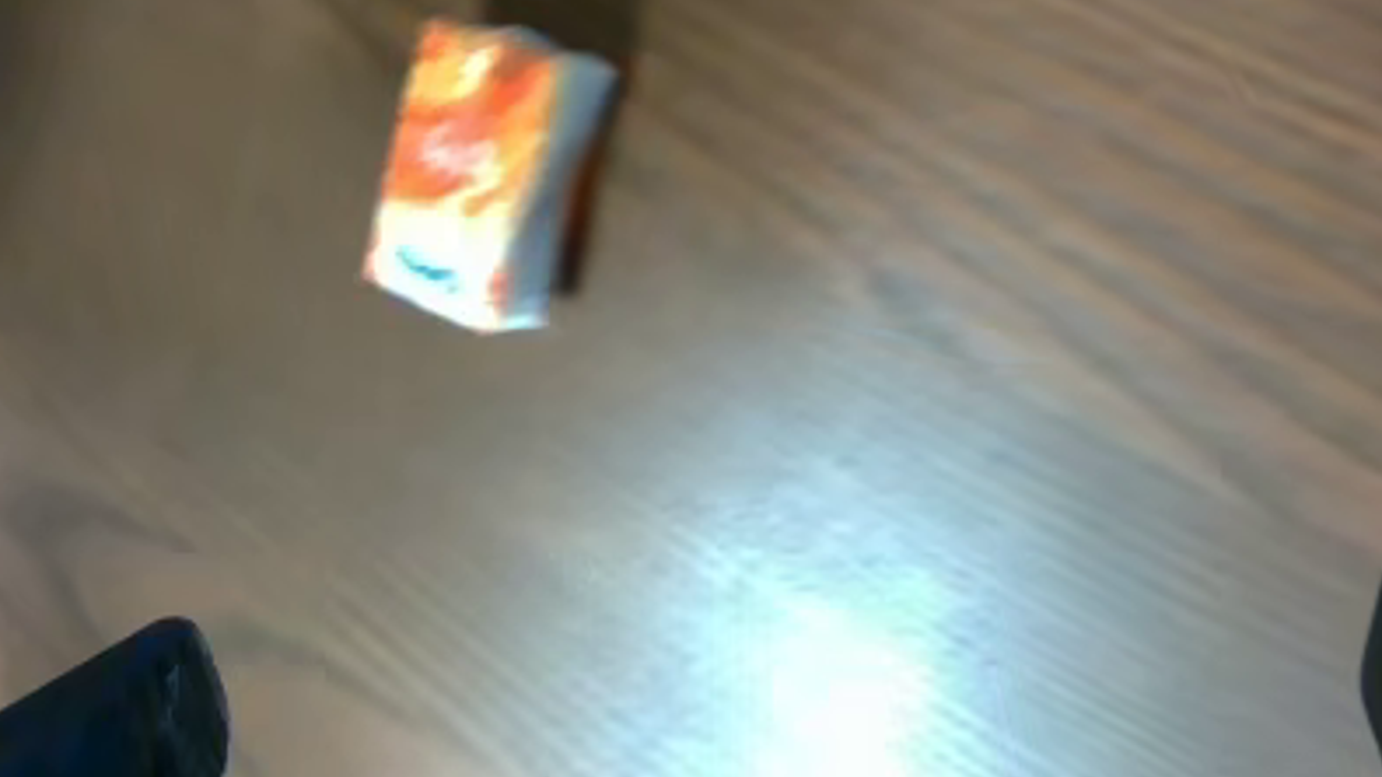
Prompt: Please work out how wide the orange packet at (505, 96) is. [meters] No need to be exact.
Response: 0.05

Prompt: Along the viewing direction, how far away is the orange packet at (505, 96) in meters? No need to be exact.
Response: 0.28

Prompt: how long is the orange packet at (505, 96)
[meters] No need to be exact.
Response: 0.08

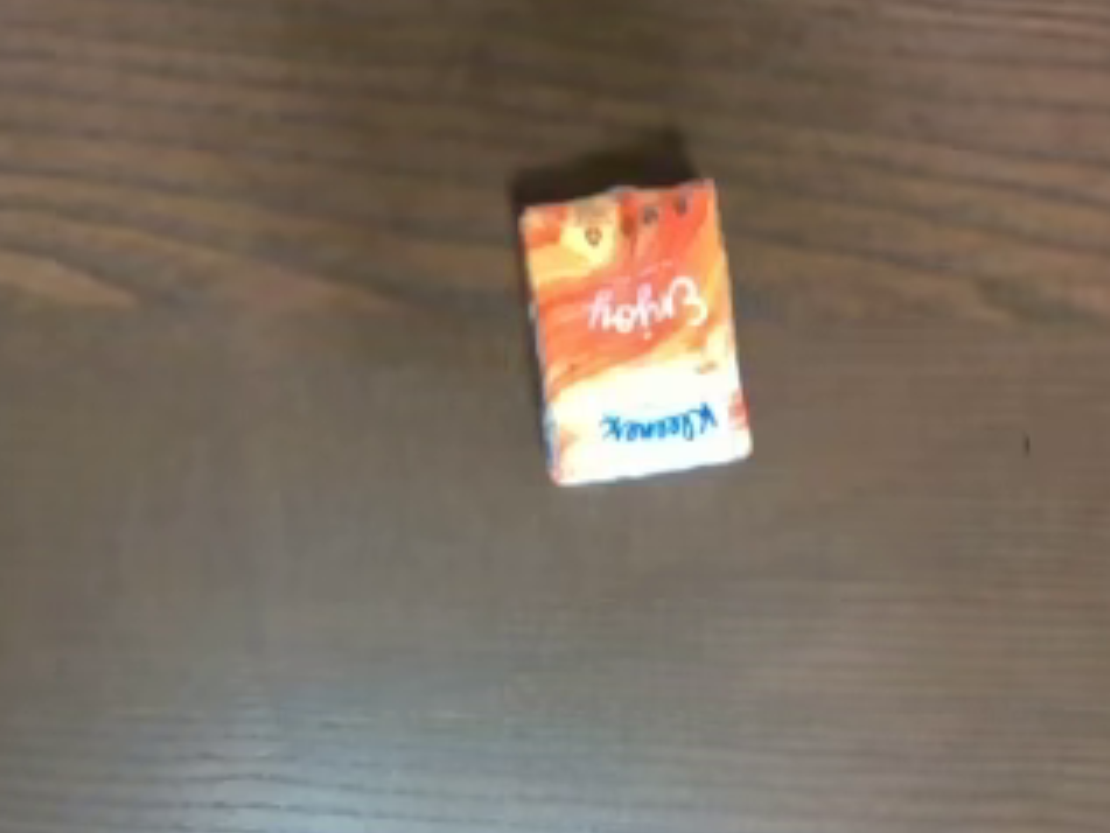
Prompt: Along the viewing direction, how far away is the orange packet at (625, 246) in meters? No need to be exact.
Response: 0.29

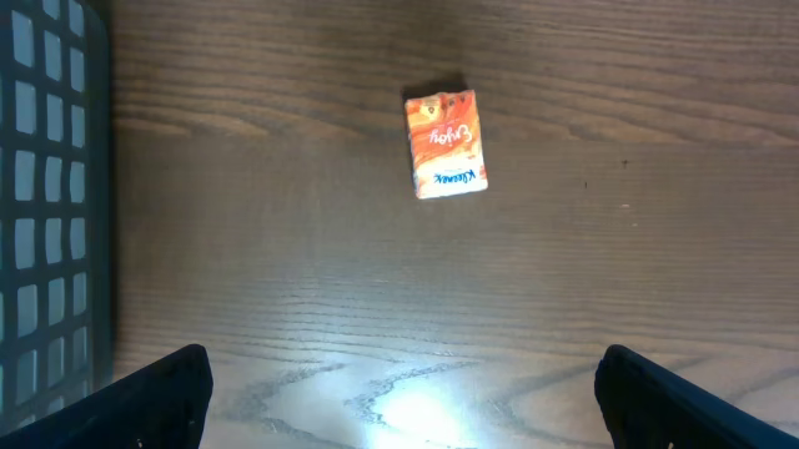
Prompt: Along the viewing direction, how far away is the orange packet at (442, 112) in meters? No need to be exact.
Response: 0.29

